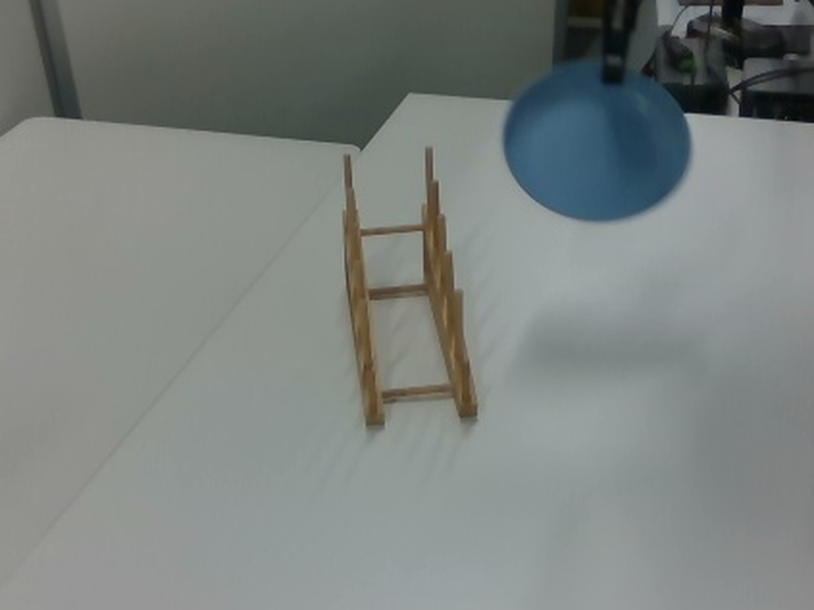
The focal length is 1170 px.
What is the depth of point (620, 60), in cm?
124.4
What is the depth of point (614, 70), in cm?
125.4
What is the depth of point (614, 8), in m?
1.189
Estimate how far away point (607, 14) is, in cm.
121.0
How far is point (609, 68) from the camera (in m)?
1.254
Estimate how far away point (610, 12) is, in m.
1.194
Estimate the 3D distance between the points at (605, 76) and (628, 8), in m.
0.099
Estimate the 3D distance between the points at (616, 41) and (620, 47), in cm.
2.4
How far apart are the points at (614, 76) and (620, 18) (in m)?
0.093
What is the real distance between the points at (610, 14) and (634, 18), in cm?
2.7
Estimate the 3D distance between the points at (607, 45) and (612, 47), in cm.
1.5
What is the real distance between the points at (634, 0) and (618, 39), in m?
0.042
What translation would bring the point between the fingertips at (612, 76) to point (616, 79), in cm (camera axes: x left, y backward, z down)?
-0.2, 0.8, 0.6
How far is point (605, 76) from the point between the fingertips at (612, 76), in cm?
1.3
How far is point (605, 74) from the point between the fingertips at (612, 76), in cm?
1.4
